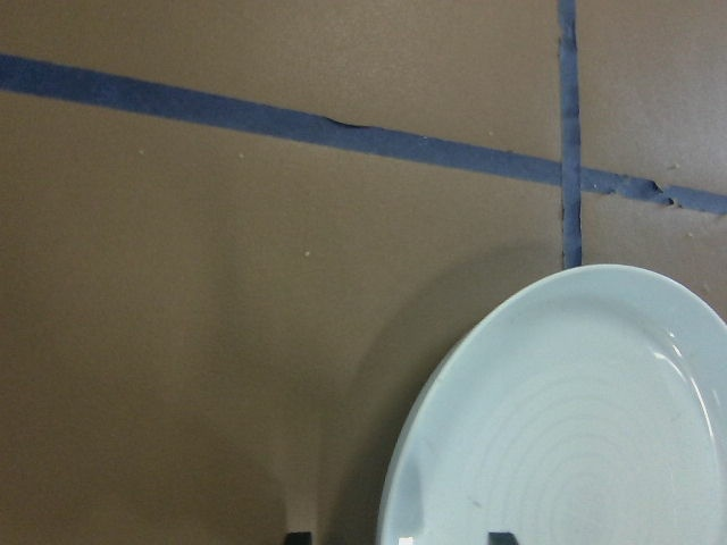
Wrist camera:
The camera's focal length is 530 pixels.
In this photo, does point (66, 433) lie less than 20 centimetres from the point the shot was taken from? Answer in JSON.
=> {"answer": true}
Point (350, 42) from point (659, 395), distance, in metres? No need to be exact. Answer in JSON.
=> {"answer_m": 0.18}
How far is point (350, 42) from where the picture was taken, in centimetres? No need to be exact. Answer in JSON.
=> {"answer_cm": 18}
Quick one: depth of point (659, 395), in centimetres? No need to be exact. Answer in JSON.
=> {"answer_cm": 22}
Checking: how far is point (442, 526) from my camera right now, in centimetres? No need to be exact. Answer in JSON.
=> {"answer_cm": 17}
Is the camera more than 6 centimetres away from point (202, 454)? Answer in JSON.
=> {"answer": true}
